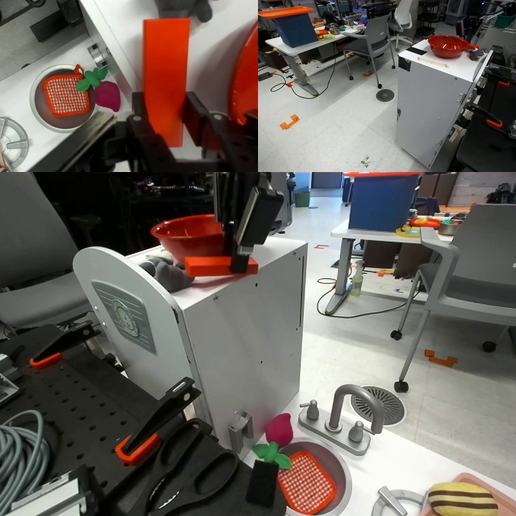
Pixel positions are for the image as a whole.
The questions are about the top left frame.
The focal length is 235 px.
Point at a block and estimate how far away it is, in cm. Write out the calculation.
Position in the image: (165, 61)
Edges: (143, 81), (186, 83)
Size in the image = sqrt((186 - 143)^2 + (83 - 81)^2) = 43 px
Physical size ≈ 2.9 cm
Distance = focal length * physical size / size in the image = 235 * 2.9 / 43 = 15.8 cm
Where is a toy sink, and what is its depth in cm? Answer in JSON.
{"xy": [65, 125], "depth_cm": 57.8}
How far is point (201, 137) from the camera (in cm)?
13.7
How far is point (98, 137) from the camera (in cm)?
10.9
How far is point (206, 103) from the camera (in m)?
0.192
